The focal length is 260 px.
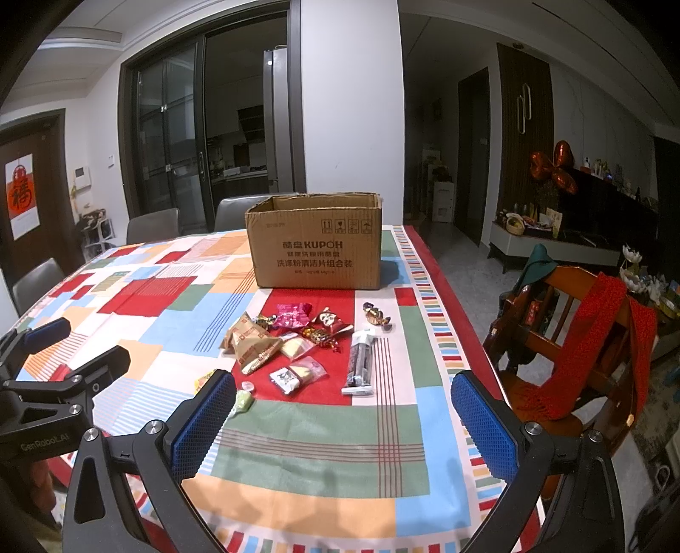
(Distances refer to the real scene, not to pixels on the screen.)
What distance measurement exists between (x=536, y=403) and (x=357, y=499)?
1.726ft

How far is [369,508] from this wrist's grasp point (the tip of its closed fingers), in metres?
0.149

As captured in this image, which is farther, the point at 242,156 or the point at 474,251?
the point at 242,156

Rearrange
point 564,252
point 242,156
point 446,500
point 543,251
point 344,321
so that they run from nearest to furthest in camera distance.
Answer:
point 446,500 → point 344,321 → point 543,251 → point 564,252 → point 242,156

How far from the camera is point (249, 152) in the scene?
3.397 m

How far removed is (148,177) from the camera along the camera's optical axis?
4.975ft

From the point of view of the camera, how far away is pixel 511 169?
1.920 metres

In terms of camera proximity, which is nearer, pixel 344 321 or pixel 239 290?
pixel 344 321

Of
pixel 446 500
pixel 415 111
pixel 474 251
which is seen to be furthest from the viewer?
pixel 415 111

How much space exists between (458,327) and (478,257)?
7.875ft

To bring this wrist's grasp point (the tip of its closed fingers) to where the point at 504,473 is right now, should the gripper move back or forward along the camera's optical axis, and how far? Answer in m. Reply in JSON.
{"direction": "back", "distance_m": 0.074}

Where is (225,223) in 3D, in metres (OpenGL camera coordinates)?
(-0.457, 0.267, -0.915)

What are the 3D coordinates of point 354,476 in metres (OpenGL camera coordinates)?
(0.010, -0.163, -0.193)

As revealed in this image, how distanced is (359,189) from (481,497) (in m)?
1.559

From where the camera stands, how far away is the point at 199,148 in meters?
1.419

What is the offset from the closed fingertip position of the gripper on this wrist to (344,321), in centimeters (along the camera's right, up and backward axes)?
(-0.1, -0.7, -26.6)

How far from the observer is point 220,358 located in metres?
0.325

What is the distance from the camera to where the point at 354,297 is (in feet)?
1.481

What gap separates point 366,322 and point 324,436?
0.195m

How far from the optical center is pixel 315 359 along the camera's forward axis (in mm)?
327

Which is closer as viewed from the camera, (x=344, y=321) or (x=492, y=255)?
(x=344, y=321)

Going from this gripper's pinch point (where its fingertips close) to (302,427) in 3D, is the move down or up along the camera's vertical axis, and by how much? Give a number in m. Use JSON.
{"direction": "down", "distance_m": 0.100}

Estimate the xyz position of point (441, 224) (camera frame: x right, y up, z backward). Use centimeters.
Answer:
(135.9, 95.9, -340.1)

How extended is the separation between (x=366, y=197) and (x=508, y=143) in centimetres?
231.0

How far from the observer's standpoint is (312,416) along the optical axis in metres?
0.252

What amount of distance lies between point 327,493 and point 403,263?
0.474 meters

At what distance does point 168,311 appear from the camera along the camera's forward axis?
1.400ft
